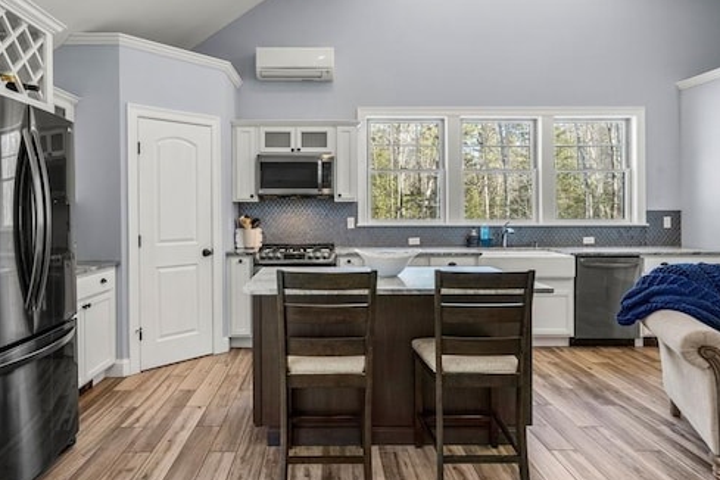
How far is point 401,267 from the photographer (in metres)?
3.01

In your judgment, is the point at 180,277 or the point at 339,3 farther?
the point at 339,3

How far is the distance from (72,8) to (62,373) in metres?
2.67

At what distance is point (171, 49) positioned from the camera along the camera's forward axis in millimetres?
4307

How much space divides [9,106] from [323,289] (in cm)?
152

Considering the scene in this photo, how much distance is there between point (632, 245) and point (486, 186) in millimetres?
1616

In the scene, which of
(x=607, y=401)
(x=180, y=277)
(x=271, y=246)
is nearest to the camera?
(x=607, y=401)

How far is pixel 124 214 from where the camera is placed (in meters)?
4.06

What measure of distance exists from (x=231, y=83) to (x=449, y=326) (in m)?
3.50

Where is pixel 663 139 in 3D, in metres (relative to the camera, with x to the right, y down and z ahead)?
(3.17, -1.06, 5.65)

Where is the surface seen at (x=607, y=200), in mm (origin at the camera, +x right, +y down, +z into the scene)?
(2649, -424, 5789)

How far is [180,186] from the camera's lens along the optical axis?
4403 millimetres

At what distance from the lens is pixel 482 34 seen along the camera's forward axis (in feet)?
18.0

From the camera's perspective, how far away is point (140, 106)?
4137mm

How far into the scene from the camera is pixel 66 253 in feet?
8.69

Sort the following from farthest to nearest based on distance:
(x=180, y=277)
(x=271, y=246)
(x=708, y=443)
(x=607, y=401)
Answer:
(x=271, y=246), (x=180, y=277), (x=607, y=401), (x=708, y=443)

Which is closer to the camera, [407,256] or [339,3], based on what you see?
[407,256]

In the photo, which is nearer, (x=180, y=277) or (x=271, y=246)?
(x=180, y=277)

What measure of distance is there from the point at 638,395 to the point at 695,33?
404 cm

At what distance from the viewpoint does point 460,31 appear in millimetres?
5487

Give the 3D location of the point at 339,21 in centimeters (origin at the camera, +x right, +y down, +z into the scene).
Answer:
(-22, -227, 541)

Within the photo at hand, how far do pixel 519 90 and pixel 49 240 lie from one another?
15.4 ft

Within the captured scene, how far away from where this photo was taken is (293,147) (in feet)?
16.7
